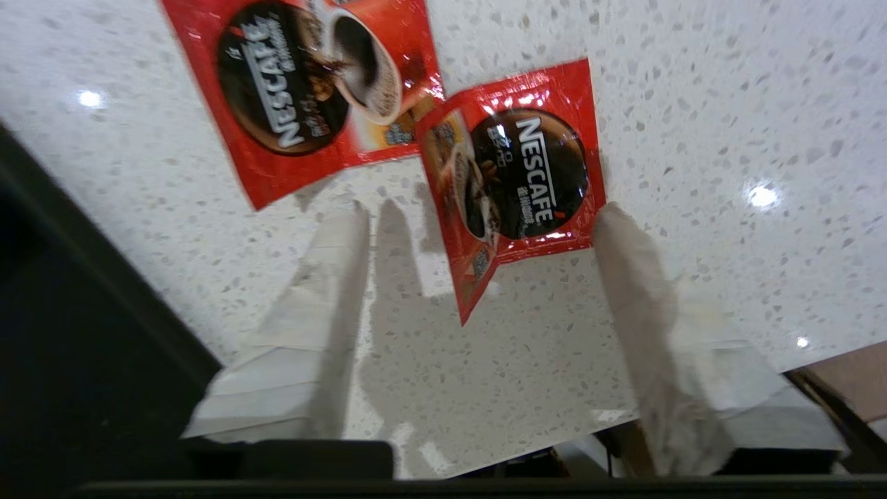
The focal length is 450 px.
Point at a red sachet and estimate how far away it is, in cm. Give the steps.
Pixel: (509, 136)
Edge pixels: (437, 212), (600, 172)
Apparent size = √((600 - 437)² + (212 - 172)²) = 168 px
True size ≈ 5.2 cm
Distance = focal length × true size / apparent size = 450 × 5.2 / 168 = 13.9 cm
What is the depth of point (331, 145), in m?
0.14
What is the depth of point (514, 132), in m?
0.13
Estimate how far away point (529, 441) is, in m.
0.19
